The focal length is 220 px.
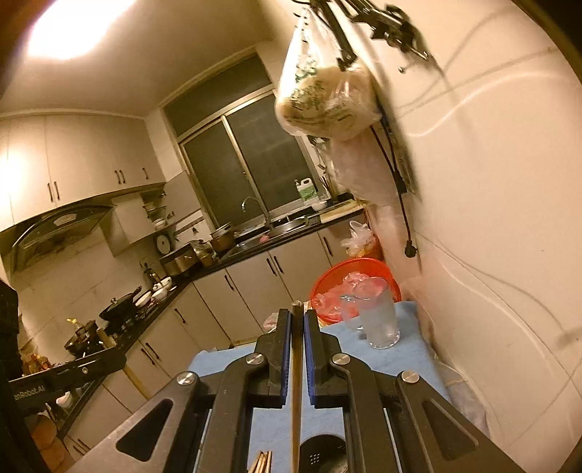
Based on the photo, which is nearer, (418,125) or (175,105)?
(418,125)

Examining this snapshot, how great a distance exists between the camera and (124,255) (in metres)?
1.611

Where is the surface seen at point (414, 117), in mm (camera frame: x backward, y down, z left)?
(-298, -247, -215)

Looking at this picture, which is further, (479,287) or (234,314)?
(234,314)

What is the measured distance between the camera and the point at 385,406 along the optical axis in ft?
0.208

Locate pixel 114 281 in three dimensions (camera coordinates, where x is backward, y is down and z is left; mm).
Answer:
(-1432, 210, 1502)

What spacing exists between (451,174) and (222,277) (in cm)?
164.0

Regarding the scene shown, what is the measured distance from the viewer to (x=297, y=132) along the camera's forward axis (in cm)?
54.2

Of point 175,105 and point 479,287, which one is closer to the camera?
point 479,287

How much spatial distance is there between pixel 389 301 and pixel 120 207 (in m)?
1.951

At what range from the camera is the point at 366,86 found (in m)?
0.347

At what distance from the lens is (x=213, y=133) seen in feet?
6.146

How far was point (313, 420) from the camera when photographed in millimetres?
348

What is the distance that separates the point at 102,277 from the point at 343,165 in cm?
188.9

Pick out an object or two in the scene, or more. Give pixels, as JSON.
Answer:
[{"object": "pale chopstick", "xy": [296, 381]}]

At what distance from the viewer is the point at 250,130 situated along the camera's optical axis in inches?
73.44

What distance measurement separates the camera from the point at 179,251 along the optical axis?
1623 mm

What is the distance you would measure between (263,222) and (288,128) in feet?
5.296
